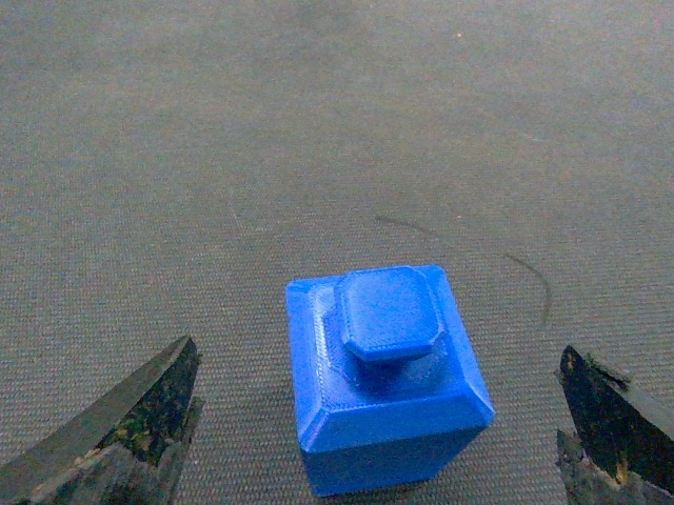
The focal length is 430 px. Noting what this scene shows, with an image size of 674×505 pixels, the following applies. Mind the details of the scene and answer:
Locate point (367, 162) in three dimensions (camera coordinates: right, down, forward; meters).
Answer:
(0.014, -0.064, 0.272)

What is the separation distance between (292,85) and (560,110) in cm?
20.9

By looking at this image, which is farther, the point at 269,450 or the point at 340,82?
the point at 340,82

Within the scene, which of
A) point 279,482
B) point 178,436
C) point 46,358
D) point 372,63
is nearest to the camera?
point 178,436

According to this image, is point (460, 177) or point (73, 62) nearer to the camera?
point (460, 177)

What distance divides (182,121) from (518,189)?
0.229m

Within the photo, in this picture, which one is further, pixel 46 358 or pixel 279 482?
pixel 46 358

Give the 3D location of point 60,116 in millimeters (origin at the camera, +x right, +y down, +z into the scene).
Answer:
(-200, -104, 296)

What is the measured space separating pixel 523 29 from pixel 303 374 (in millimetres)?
460

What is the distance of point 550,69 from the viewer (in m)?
0.370

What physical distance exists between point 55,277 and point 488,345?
0.209 m

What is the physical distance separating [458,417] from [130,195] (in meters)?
0.225

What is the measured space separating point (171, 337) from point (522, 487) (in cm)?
15.3

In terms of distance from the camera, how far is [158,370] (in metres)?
0.084

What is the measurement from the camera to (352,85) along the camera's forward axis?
1.108ft

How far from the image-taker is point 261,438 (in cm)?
16.1

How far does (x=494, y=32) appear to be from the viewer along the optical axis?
1.379 feet

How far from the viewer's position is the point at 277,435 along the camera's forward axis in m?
0.162

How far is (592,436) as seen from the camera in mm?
87

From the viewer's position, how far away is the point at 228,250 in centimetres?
22.0

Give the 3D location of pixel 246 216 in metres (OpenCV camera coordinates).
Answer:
(-0.055, -0.026, 0.236)

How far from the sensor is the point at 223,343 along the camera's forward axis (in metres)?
0.186

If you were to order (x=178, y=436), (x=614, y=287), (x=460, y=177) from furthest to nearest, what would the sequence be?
(x=460, y=177) → (x=614, y=287) → (x=178, y=436)
